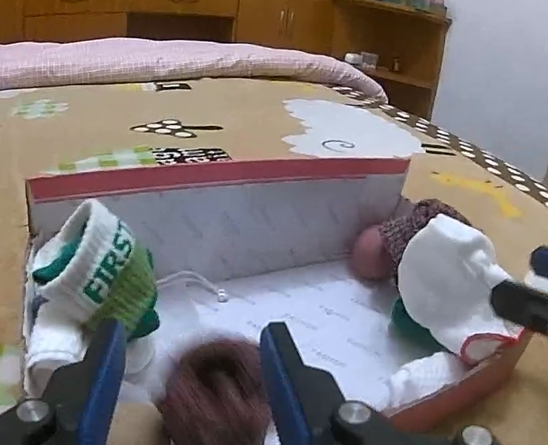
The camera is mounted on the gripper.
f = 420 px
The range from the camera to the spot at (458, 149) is 72.3 cm.
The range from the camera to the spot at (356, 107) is 87.5 cm.
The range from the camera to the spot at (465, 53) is 174.7 cm.
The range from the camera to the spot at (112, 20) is 184.7 cm.
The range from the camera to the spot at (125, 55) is 90.4 cm.
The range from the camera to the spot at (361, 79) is 114.2 cm.
